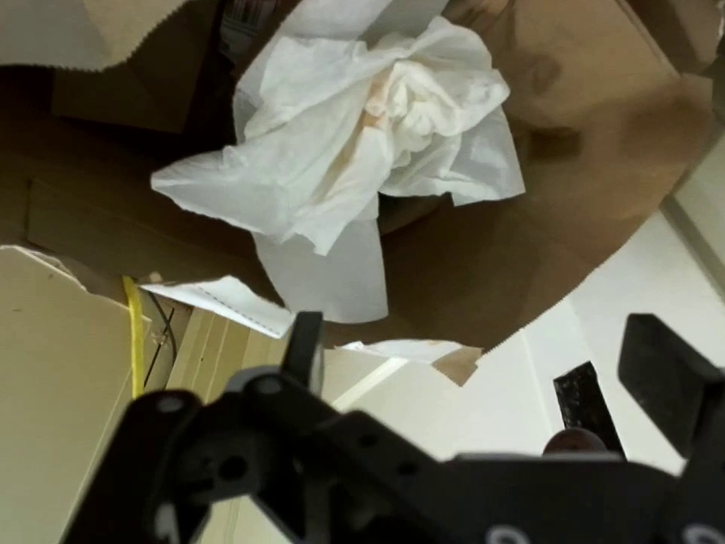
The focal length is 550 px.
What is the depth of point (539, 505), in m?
0.08
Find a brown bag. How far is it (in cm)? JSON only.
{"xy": [557, 249], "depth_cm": 35.2}
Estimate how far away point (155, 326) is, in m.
1.51
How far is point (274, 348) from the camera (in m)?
1.45
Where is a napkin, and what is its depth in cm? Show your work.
Position in the image: (362, 151)
Edges: (262, 265), (470, 29)
Apparent size = √((470 − 262)² + (265 − 29)²) = 315 px
Actual size ≈ 14.4 cm
Distance from the camera = focal length × actual size ÷ apparent size = 550 × 14.4 ÷ 315 = 25.1 cm
